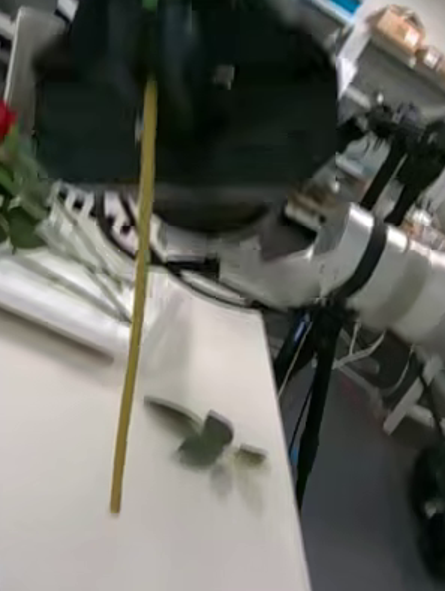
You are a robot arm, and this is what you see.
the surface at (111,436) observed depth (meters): 0.569
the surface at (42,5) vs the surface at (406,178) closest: surface at (406,178)
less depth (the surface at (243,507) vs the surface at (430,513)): surface at (243,507)
